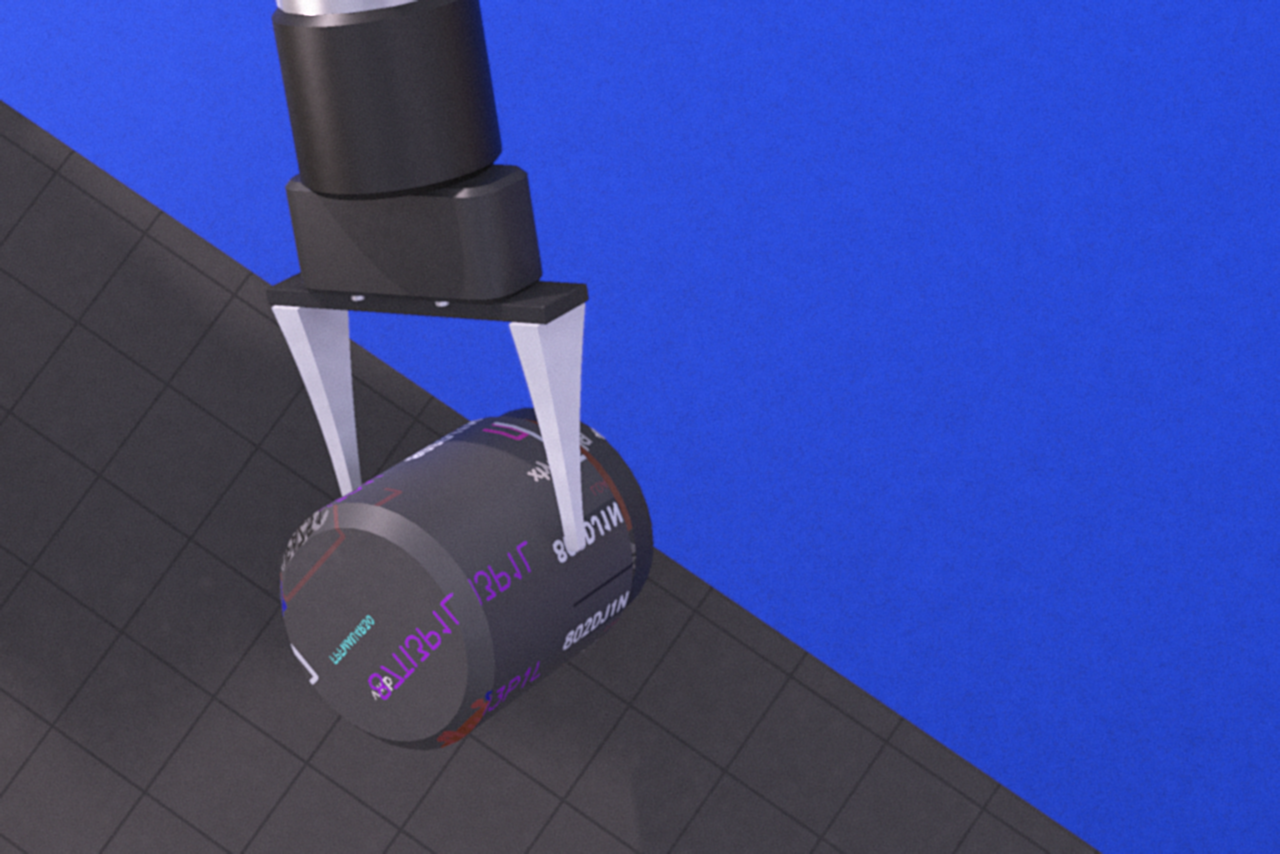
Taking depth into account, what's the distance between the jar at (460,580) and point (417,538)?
0.7 inches
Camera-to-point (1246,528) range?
73.5 inches
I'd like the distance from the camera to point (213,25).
76.6 inches
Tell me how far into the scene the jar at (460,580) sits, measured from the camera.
36.5 inches
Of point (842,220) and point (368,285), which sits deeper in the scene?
point (842,220)
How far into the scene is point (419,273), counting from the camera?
36.8 inches
